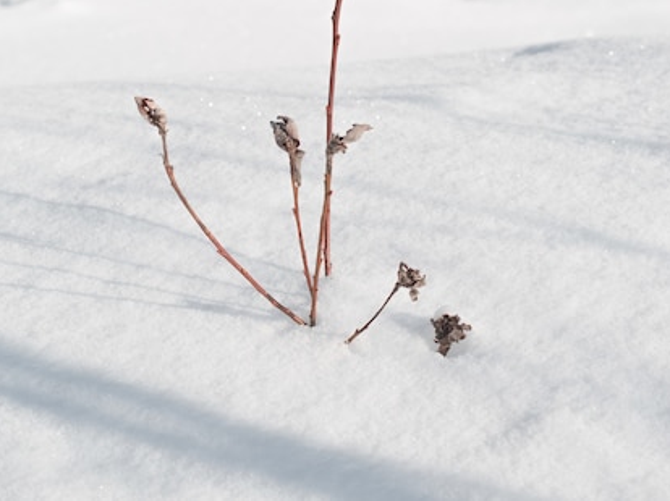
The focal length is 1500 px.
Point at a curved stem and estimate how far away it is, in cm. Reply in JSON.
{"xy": [216, 241], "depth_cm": 56.0}
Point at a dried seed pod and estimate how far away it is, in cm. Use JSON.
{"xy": [288, 144], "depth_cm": 53.9}
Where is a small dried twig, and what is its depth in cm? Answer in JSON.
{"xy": [329, 107], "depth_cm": 55.6}
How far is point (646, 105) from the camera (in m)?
0.705
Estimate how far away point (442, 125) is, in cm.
70.2
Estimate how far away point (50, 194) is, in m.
0.678
